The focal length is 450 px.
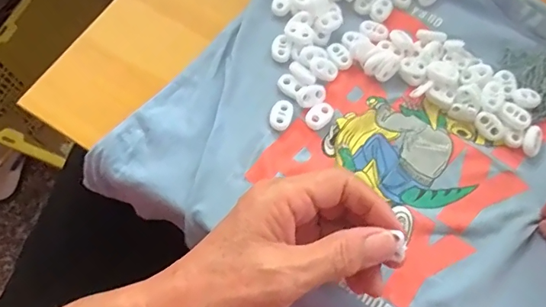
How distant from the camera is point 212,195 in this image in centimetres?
30.1

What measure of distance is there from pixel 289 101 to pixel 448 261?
15.3 centimetres

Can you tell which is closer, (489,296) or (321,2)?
(489,296)

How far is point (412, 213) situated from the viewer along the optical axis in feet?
0.985

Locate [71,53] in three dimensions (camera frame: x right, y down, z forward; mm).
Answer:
(-152, -75, 339)

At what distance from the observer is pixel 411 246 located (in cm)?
29.4

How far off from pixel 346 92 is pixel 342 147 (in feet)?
0.144

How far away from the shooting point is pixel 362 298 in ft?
0.907

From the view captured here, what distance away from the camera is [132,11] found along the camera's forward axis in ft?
1.171

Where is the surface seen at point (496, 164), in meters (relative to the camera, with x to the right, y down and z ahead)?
(0.156, 0.008, 0.315)

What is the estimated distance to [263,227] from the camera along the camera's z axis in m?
0.228

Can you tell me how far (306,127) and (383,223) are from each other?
0.336 ft

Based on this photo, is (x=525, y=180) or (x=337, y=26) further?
(x=337, y=26)

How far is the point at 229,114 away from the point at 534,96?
21.9 centimetres

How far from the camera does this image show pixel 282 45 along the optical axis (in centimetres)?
33.9

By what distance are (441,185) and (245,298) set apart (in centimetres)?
16.8

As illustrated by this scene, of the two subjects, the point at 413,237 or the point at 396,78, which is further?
the point at 396,78

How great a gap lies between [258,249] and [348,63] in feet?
0.573

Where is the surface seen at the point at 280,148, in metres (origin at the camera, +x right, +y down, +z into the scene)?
(0.005, -0.003, 0.313)

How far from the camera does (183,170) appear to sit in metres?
0.304

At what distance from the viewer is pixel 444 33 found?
341 millimetres
